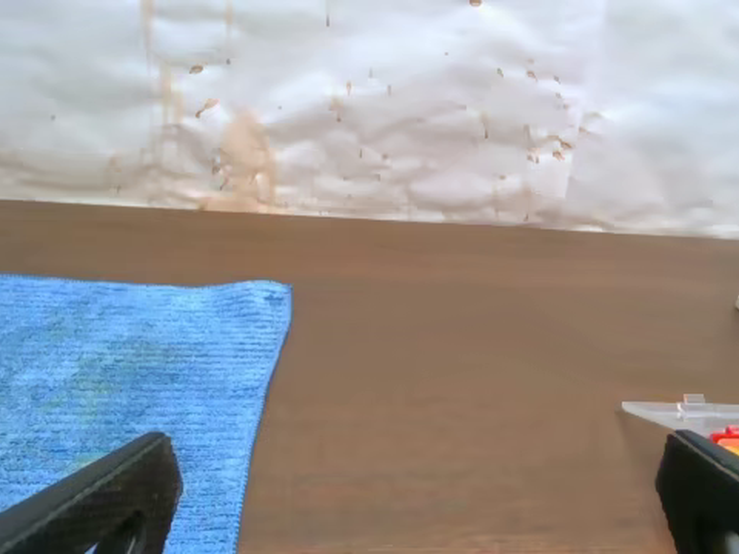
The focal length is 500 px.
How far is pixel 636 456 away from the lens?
0.318 m

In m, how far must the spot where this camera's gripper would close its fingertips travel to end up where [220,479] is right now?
0.228

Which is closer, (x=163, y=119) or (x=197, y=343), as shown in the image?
(x=197, y=343)

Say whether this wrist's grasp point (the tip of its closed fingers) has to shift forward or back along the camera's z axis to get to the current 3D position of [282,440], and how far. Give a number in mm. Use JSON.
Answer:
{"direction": "forward", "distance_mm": 220}

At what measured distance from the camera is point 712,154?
1.950 feet

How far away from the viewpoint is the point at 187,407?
13.20 inches

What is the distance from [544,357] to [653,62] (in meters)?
0.386

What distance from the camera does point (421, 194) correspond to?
2.002 feet

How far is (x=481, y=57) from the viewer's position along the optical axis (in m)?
0.540

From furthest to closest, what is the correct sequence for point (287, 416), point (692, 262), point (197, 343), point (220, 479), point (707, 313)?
point (692, 262) → point (707, 313) → point (197, 343) → point (287, 416) → point (220, 479)

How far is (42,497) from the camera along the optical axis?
76 millimetres

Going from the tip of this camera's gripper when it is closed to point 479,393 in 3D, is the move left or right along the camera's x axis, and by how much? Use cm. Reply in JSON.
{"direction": "right", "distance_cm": 7.4}

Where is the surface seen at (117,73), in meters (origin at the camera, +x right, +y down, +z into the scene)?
(-0.257, -0.210, 0.531)

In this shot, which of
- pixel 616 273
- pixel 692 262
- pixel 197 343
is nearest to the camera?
pixel 197 343

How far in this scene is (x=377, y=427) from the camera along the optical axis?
32.9 centimetres

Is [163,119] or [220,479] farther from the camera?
[163,119]

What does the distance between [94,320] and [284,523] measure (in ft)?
0.789

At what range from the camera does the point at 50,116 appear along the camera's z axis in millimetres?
551

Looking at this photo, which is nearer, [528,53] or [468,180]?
[528,53]

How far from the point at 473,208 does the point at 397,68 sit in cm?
19.0

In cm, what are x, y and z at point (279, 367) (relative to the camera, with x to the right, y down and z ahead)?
(-6.5, 6.6, 37.4)

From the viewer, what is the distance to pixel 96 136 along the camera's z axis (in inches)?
22.11

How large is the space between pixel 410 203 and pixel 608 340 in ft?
0.946

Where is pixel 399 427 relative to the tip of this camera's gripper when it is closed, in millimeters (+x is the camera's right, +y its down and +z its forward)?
(13, 64, 234)

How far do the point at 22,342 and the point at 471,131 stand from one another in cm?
47.4

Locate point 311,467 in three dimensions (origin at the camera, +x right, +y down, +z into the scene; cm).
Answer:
(-3.4, 11.4, 30.1)

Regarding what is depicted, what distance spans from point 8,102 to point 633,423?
66.3 centimetres
